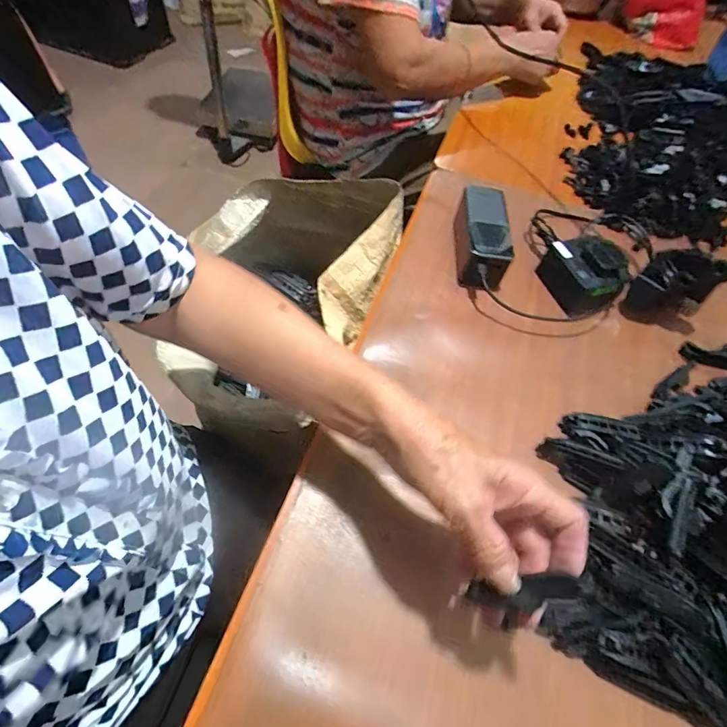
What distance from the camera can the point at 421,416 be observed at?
9.95 inches

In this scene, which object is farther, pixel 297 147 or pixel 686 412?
pixel 297 147

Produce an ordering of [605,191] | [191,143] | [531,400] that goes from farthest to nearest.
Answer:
[191,143], [605,191], [531,400]

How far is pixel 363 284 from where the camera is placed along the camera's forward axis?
0.509 meters

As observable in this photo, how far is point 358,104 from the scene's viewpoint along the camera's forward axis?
2.591ft

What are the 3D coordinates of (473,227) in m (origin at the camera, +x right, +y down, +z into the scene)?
(0.134, -0.165, 0.492)

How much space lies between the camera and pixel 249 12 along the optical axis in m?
2.060

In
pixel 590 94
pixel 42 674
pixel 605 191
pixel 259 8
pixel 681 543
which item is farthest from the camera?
pixel 259 8

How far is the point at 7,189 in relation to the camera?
0.197m

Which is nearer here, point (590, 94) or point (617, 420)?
point (617, 420)

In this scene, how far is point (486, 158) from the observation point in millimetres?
666

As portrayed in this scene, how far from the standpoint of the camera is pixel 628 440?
0.386m

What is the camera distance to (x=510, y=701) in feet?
0.945

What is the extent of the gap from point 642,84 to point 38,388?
1.045 meters

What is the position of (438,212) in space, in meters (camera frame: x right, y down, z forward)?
(0.107, -0.215, 0.577)

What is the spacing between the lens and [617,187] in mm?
611

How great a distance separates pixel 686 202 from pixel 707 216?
40 mm

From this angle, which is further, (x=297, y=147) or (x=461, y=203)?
(x=297, y=147)

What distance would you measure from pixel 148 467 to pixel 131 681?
0.188 metres

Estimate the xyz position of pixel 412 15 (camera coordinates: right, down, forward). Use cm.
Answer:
(7.4, -52.8, 61.3)

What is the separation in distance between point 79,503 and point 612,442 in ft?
1.408

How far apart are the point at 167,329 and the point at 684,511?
0.445 m

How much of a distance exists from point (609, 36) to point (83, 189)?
145.6 centimetres
